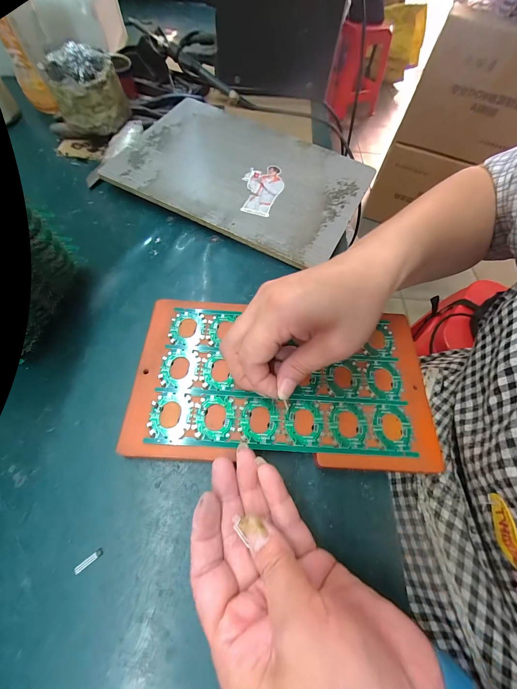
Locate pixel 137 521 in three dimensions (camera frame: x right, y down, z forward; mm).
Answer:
(-84, 123, 196)

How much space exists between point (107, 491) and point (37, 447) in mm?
68

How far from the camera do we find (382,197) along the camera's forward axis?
1.417 metres

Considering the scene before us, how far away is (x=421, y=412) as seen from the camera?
0.740 feet

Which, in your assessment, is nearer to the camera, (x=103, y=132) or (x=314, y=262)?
(x=314, y=262)

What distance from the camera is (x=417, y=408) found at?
0.746ft

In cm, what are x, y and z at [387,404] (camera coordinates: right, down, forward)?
(10.4, 4.8, 22.6)

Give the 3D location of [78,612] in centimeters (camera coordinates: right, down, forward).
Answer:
(-11.1, 16.5, 17.3)

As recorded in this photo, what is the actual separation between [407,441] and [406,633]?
0.364 feet

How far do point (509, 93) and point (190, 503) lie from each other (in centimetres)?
163.3

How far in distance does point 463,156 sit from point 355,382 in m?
1.485

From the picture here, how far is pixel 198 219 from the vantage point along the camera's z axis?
1.067 feet

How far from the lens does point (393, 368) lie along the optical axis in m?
0.242

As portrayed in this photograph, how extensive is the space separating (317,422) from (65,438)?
0.645ft

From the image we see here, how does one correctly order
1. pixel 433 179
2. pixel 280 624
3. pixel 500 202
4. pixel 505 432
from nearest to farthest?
pixel 280 624 → pixel 505 432 → pixel 500 202 → pixel 433 179

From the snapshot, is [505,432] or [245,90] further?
[245,90]

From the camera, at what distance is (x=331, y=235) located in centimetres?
32.3

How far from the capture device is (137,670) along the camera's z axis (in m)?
0.163

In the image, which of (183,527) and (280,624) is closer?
(280,624)

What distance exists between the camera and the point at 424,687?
11.4 cm

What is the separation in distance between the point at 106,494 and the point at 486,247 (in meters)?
0.400

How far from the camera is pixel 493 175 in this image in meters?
0.261

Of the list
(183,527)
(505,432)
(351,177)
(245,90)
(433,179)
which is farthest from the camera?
(433,179)
